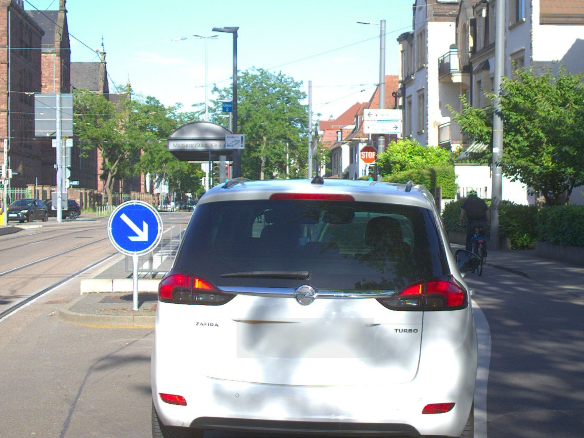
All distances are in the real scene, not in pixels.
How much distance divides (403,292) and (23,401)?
13.2 ft

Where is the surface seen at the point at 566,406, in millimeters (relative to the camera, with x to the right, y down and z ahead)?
(2132, 1449, 9729)

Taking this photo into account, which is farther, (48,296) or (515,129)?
(515,129)

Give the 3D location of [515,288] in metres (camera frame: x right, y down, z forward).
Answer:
(3.92, 1.21, 21.95)

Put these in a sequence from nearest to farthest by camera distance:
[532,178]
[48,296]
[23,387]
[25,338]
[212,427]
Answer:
[212,427], [23,387], [25,338], [48,296], [532,178]

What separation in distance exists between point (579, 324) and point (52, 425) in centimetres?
908

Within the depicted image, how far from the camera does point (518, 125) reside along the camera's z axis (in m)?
34.9

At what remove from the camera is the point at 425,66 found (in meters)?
71.2

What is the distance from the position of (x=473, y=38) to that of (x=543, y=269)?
41.2m

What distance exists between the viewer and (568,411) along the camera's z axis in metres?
9.36

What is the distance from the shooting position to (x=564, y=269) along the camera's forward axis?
85.7ft

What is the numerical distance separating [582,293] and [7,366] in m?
12.0

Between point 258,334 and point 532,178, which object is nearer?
point 258,334

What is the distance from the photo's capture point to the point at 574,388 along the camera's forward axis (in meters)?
10.7

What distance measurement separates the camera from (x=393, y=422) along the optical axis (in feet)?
20.7

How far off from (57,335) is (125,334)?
0.73 meters

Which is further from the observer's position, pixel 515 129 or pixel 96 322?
pixel 515 129

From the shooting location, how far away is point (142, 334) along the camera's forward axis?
13.8 m

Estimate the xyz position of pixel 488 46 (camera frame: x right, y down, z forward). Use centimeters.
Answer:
(980, -859, 6250)

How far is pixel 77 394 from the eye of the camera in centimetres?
967

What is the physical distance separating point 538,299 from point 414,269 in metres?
13.4

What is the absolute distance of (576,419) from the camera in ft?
29.8

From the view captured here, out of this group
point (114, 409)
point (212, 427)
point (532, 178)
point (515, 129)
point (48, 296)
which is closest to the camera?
point (212, 427)
